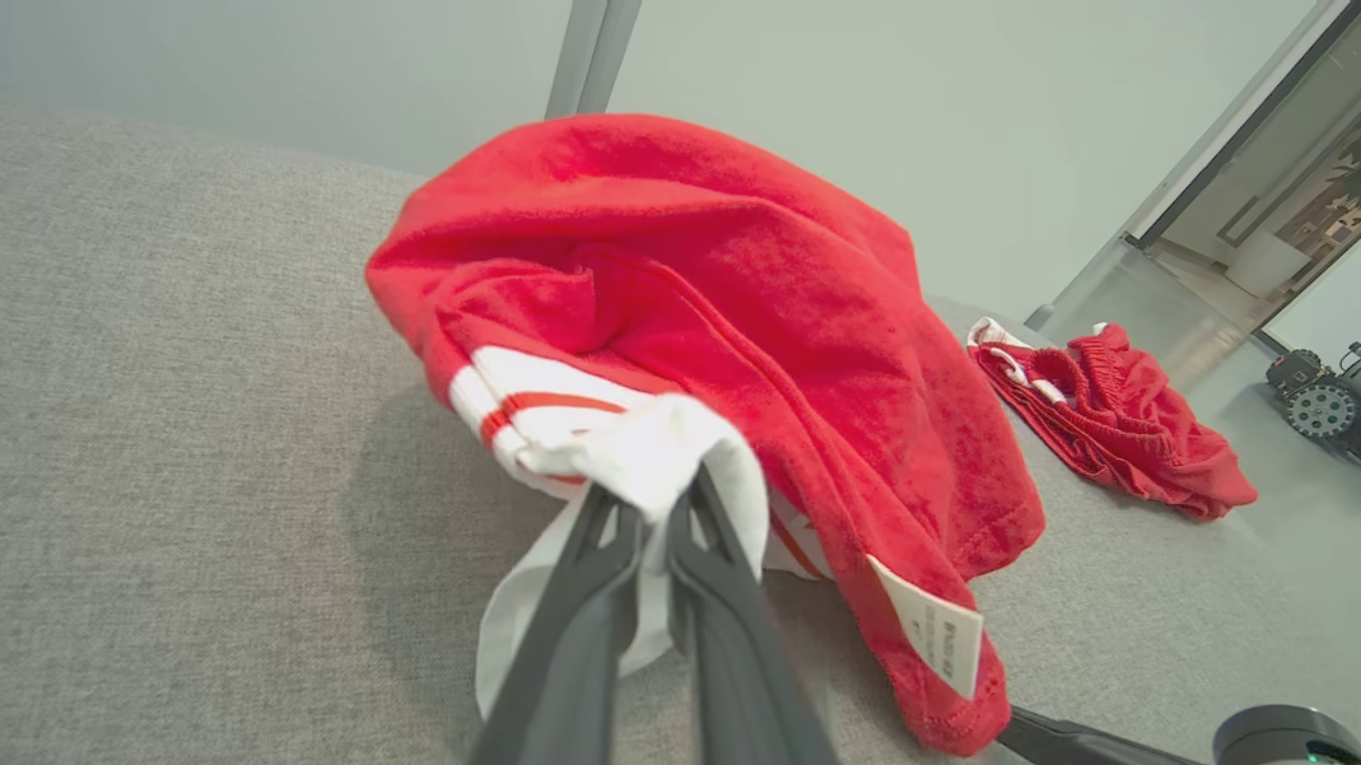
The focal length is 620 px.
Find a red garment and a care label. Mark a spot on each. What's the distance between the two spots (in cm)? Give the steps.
Red garment: at (619, 246), depth ≈ 15.5 cm
Care label: at (942, 628), depth ≈ 14.4 cm
Offset across the image ≈ 11.9 cm
Depth offset = 15.5 - 14.4 = 1.1 cm
Distance = √(offset across the image² + depth offset²) = √(11.9² + 1.1²) = 12.0 cm
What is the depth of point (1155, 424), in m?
0.354
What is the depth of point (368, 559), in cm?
16.0
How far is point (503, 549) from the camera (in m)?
0.176
